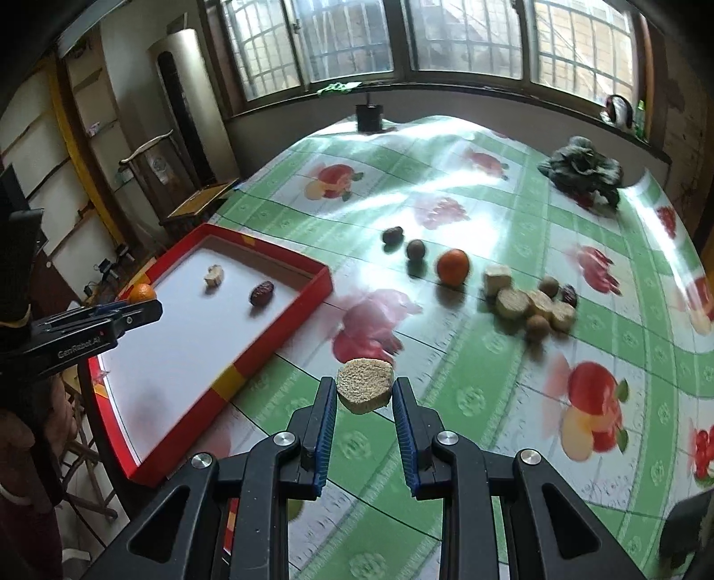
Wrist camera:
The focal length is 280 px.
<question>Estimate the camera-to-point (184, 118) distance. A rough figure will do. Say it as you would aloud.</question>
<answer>one thousand one hundred sixty-five millimetres</answer>
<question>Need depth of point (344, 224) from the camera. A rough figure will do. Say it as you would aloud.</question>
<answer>three hundred fifty-two millimetres</answer>
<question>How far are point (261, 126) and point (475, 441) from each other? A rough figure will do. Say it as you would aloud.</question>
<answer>two thousand forty-one millimetres</answer>
